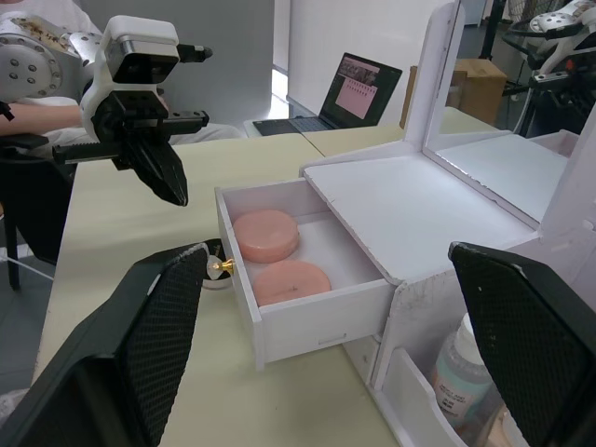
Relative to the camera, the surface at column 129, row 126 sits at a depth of 285 mm.
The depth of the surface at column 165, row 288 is 72 mm.
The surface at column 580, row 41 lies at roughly 422 mm from the camera.
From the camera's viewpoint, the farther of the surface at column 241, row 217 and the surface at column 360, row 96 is the surface at column 360, row 96.
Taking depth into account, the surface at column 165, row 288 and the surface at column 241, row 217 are 240 mm apart.
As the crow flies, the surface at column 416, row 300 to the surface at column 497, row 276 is 148 mm.
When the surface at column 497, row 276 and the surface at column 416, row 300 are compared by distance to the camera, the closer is the surface at column 497, row 276.
